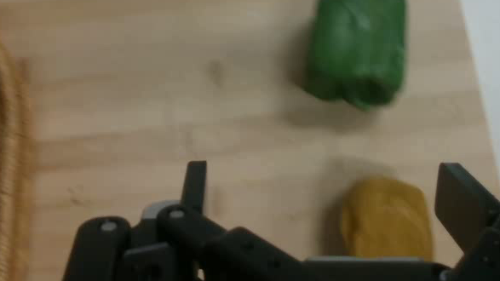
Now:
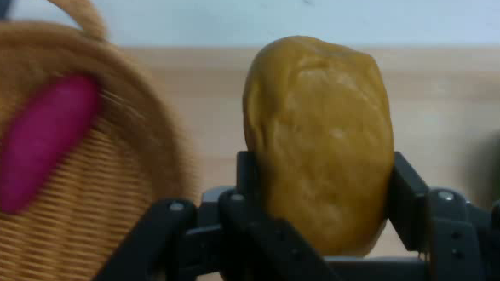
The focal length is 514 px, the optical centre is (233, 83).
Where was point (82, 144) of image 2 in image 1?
out of view
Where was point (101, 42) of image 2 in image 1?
out of view
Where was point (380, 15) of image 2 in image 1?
out of view
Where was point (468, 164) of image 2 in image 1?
[288, 48]
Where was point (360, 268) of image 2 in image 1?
on the gripper
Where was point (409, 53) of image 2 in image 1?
out of view
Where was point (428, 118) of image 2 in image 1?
[254, 13]
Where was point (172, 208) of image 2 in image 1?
on the gripper
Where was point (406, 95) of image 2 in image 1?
out of view
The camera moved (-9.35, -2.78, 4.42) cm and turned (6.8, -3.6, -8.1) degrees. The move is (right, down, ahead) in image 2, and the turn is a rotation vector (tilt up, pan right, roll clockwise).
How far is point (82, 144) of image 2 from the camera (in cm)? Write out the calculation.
Match in image 1: out of view, so can't triangulate
Depth by eye ≈ 38.6 cm
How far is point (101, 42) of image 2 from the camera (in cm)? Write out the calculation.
Match in image 1: out of view, so can't triangulate
Depth by eye ≈ 33.8 cm
